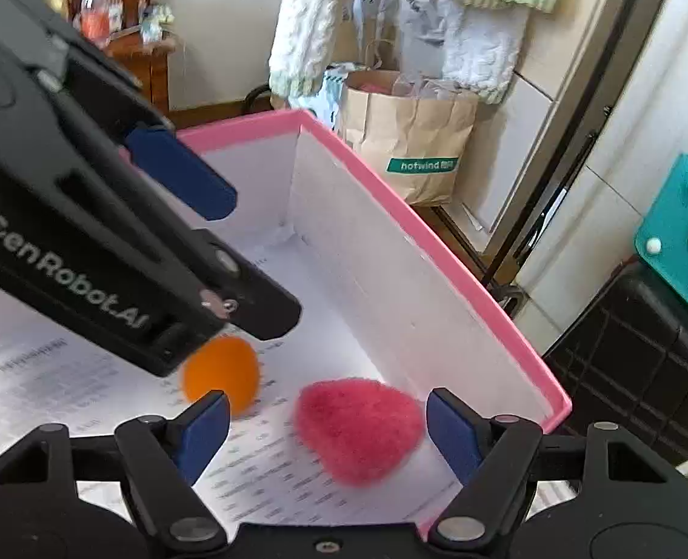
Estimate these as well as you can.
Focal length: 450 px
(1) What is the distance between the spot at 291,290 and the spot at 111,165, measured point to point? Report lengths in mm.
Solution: 212 mm
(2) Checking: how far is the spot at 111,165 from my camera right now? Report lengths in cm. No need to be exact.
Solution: 9 cm
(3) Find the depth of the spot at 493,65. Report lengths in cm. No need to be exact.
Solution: 97 cm
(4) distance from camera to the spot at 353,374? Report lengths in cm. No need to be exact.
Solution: 27 cm
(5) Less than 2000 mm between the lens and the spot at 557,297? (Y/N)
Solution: Y
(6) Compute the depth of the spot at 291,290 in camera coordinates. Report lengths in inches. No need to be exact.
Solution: 12 in
